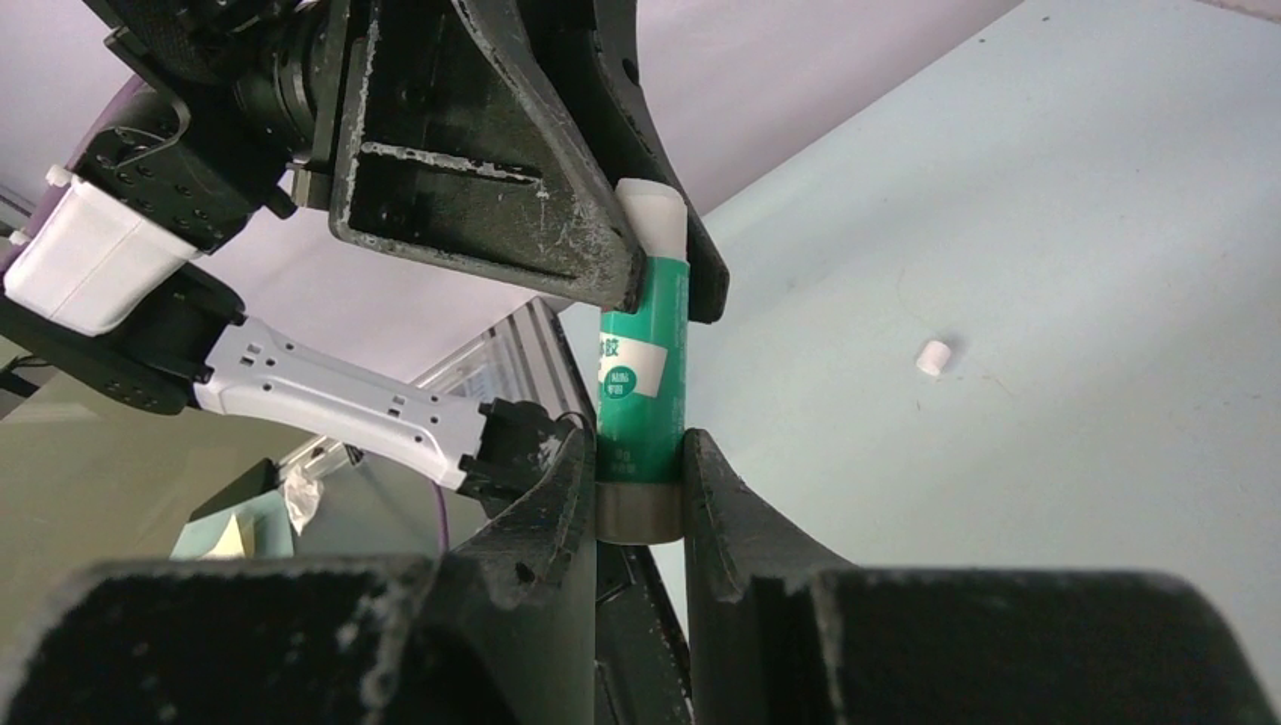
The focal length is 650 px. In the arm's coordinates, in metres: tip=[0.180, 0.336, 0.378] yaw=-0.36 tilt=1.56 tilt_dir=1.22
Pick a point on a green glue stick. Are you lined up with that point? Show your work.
Green glue stick: at (642, 339)
Where the gripper would land if it went straight down: (643, 439)
Gap right in the image ≈ 0.013 m
Gap up in the image ≈ 0.008 m
Image right, in the arm's axes = (cos(yaw), sin(yaw)) = (cos(-0.36), sin(-0.36)) = (0.936, -0.352)
Image up, in the arm's axes = (-sin(yaw), cos(yaw)) = (0.352, 0.936)
Move = gap right × image right + gap up × image up = 0.013 × (0.936, -0.352) + 0.008 × (0.352, 0.936) = (0.015, 0.003) m
Goal = tip + move = (0.180, 0.336) + (0.015, 0.003) = (0.195, 0.339) m
Distance to move = √(0.015² + 0.003²) = 0.015 m
Lined up (within 0.02 m)? 0.015 < 0.02, so yes
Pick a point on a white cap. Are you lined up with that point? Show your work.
White cap: at (656, 210)
Where the gripper would land if it went straight down: (643, 439)
Gap right in the image ≈ 0.023 m
Gap up in the image ≈ 0.031 m
Image right, in the arm's axes = (cos(yaw), sin(yaw)) = (cos(-0.36), sin(-0.36)) = (0.936, -0.352)
Image up, in the arm's axes = (-sin(yaw), cos(yaw)) = (0.352, 0.936)
Move = gap right × image right + gap up × image up = 0.023 × (0.936, -0.352) + 0.031 × (0.352, 0.936) = (0.032, 0.021) m
Goal = tip + move = (0.180, 0.336) + (0.032, 0.021) = (0.212, 0.357) m
Distance to move = √(0.032² + 0.021²) = 0.038 m
Lined up (within 0.02 m)? 0.038 ≥ 0.02, so no
